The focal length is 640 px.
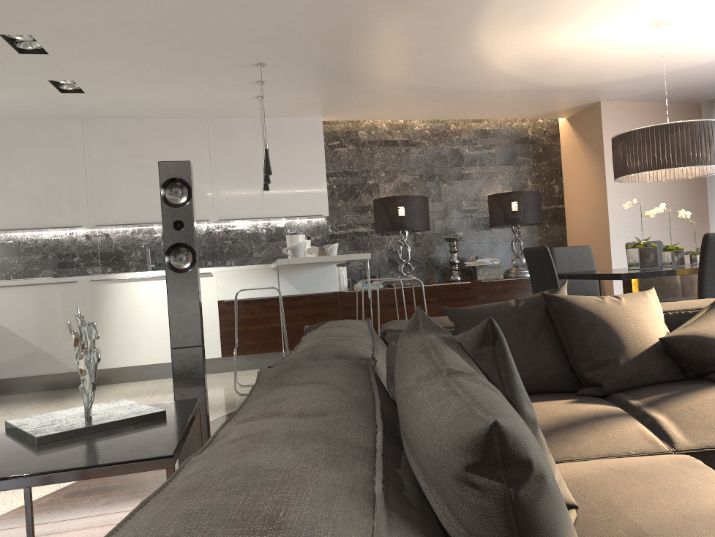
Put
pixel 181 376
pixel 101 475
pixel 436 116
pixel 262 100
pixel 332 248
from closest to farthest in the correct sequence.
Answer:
pixel 101 475 → pixel 181 376 → pixel 332 248 → pixel 262 100 → pixel 436 116

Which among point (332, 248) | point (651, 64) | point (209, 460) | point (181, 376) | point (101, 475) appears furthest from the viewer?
point (651, 64)

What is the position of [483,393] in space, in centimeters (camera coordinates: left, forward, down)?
(-16, 80, 16)

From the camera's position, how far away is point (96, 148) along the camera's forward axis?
644cm

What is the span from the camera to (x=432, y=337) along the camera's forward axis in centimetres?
105

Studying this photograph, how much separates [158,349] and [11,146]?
233cm

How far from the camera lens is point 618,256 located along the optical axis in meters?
6.61

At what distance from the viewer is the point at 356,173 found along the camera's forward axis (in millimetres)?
7170

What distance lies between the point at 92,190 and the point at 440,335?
6.03m

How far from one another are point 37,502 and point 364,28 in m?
3.27

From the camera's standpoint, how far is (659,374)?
2.06 metres

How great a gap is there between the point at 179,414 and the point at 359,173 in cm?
570

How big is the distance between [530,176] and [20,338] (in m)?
5.49

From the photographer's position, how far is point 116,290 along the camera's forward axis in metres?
6.11

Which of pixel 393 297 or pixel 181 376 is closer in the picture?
pixel 181 376

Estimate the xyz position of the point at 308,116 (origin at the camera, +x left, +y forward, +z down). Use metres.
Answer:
(0.50, 6.73, -1.57)

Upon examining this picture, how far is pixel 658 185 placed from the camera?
6.75 metres

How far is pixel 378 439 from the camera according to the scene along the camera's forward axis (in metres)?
0.88

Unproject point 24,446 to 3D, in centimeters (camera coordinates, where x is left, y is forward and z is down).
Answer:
(71, 147, 38)

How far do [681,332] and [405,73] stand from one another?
383cm

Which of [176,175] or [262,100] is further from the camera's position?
[262,100]

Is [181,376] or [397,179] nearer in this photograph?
[181,376]

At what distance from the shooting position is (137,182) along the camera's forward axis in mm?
6489
